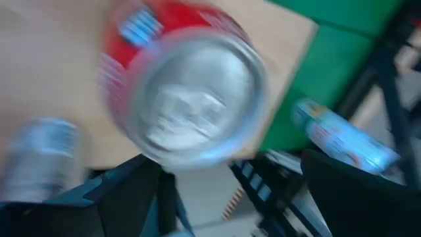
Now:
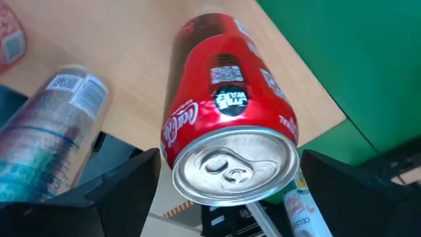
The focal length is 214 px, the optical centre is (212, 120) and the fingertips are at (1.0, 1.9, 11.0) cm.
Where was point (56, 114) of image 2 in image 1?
[30, 169]
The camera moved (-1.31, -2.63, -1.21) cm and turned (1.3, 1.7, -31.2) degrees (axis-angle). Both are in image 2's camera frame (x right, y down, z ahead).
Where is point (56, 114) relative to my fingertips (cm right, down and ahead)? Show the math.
In image 1: (30, 169)
Lens distortion: small
With the camera's turn undone = (30, 169) rotated by (-1.3, -1.7, 31.2) degrees = (19, 69)
Parallax in y = 69 - 114 = -45 px
Pixels from centre = 69 - 120 = -51 px
Depth = (focal length * move down - pixels from centre * move ahead) / parallax = (214 * (-2.63) - (-51) * (-1.21)) / (-45) = (-562.82 - 61.71) / (-45) = -624.53 / (-45) = 13.9 cm
Right of the camera ≈ -10.3 cm
Down from the camera ≈ -0.4 cm
From the fingertips = (right, down, depth) - fingertips = (-10.3, -0.4, 13.9) - (1.0, 1.9, 11.0) = (-11.3, -2.3, 2.9) cm
Between the fingers? no
